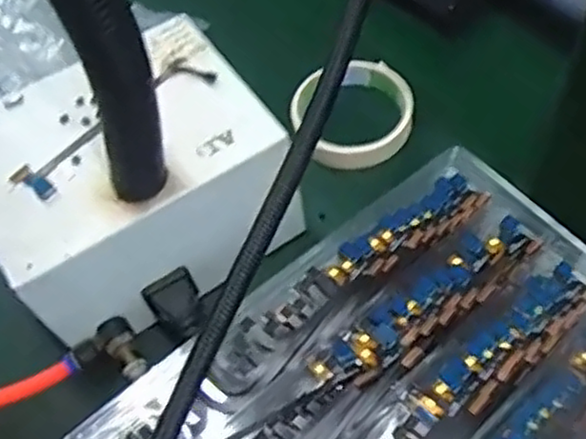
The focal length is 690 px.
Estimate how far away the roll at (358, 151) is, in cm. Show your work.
Endpoints: (289, 113), (414, 113)
Actual size ≈ 9.3 cm
Apparent size = 414 − 289 = 125 px
Depth = focal length × actual size / apparent size = 690 × 9.3 / 125 = 51.3 cm
